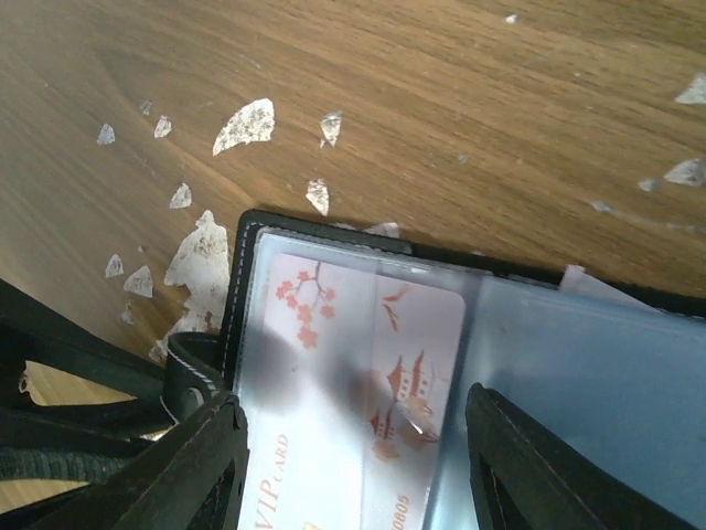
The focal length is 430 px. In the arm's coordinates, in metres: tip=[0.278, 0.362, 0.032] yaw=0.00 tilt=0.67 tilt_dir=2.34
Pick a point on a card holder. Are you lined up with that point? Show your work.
Card holder: pixel (346, 322)
Spot straight below the gripper: (377, 402)
Offset right in the image ≈ -0.008 m
Offset up in the image ≈ 0.019 m
Image right, in the arm's axes = (cos(yaw), sin(yaw)) = (cos(0.00), sin(0.00)) = (1.000, 0.000)
Image up, in the arm's axes = (-sin(yaw), cos(yaw)) = (0.000, 1.000)
Move = offset right × image right + offset up × image up = -0.008 × (1.000, 0.000) + 0.019 × (0.000, 1.000) = (-0.008, 0.019) m
Goal = tip + move = (0.278, 0.362) + (-0.008, 0.019) = (0.270, 0.381) m
Distance to move = √((-0.008)² + 0.019²) = 0.021 m
Lined up (within 0.02 m)? 0.021 ≥ 0.02, so no
